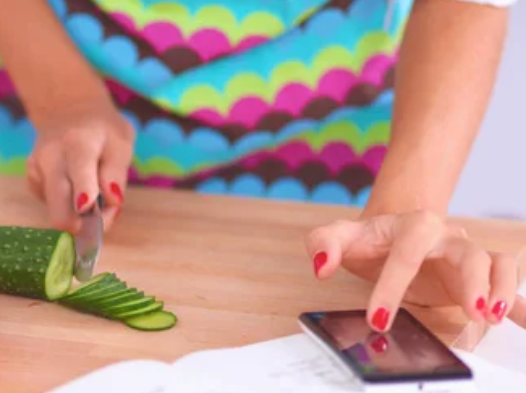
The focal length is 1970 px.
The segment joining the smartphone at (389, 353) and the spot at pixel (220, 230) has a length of 28.3 cm.
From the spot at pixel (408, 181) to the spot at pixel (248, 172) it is 25.1 cm.
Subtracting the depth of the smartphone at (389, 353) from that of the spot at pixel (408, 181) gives 17.2 cm.
